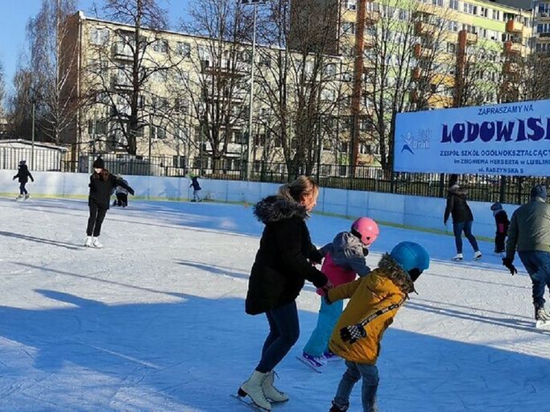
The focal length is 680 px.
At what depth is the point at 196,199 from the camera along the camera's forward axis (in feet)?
91.9

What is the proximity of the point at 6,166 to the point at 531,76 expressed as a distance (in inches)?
1110

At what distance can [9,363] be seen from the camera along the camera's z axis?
5304 mm

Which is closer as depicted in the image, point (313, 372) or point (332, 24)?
point (313, 372)

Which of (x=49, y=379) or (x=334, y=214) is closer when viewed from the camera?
(x=49, y=379)

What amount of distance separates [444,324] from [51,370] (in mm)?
3901

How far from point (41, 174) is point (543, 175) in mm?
19384

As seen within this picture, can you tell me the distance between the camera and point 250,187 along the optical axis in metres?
28.0

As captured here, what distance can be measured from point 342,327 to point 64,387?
2125 millimetres

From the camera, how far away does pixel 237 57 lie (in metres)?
40.7

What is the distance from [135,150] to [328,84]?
1196 cm

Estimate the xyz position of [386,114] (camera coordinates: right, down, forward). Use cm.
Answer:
(752, -614, 4547)

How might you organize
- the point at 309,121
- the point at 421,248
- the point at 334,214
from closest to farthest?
the point at 421,248 → the point at 334,214 → the point at 309,121

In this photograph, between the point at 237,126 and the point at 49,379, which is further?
the point at 237,126

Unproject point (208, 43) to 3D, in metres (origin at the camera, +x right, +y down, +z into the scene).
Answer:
(-4.25, -10.44, 44.06)

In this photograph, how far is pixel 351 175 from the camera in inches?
870

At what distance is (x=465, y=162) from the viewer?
17.9 metres

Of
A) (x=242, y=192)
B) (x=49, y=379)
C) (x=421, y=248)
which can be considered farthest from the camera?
(x=242, y=192)

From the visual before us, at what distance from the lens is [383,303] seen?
3.77 meters

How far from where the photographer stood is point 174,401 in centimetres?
454

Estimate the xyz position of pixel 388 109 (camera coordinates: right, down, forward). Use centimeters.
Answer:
(768, -651, 4580)

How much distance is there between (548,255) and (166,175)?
23917mm

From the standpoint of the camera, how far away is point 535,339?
21.5ft
